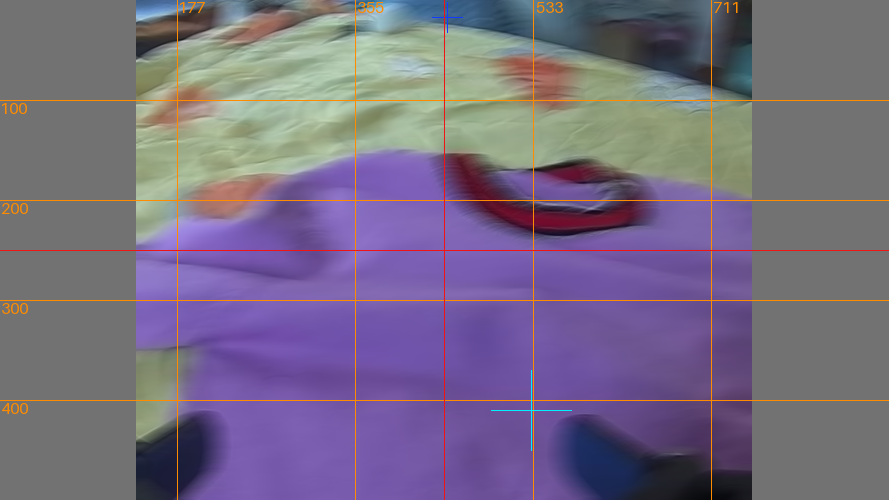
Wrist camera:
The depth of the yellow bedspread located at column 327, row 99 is 0.52m.
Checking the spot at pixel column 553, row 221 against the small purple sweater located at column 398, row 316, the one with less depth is the small purple sweater located at column 398, row 316.
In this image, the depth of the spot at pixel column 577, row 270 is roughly 0.33m.
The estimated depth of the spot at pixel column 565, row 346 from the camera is 0.28m.
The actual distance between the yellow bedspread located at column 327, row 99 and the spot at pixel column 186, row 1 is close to 0.83m.
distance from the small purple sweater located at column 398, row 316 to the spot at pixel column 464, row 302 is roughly 0.04m
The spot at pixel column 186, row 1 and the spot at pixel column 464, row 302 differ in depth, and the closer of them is the spot at pixel column 464, row 302.
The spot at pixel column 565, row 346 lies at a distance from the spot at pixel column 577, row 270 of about 0.06m.
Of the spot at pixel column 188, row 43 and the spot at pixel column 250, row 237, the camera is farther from the spot at pixel column 188, row 43.
